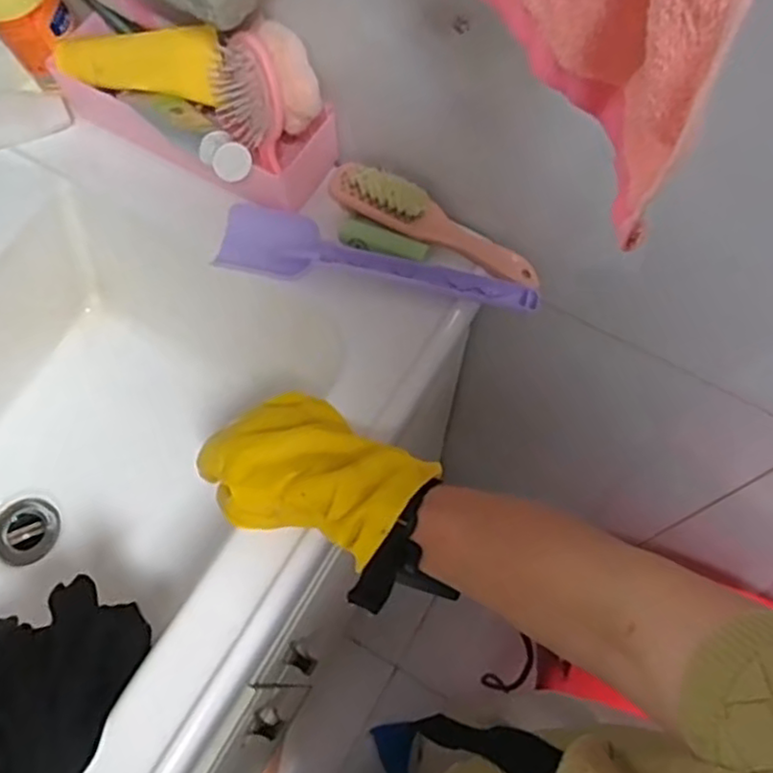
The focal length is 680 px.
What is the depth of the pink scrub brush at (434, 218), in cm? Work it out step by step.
Edges: (330, 179), (537, 274)
Physical span across the line of sight ≈ 18.4 cm
Apparent span = sqrt((537 - 330)^2 + (274 - 179)^2) = 228 px
Distance = focal length * physical span / apparent span = 680 * 18.4 / 228 = 54.9 cm
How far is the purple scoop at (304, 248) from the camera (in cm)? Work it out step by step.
Edges: (224, 233), (538, 296)
Physical span across the line of sight ≈ 25.8 cm
Apparent span = sqrt((538 - 224)^2 + (296 - 233)^2) = 320 px
Distance = focal length * physical span / apparent span = 680 * 25.8 / 320 = 54.8 cm
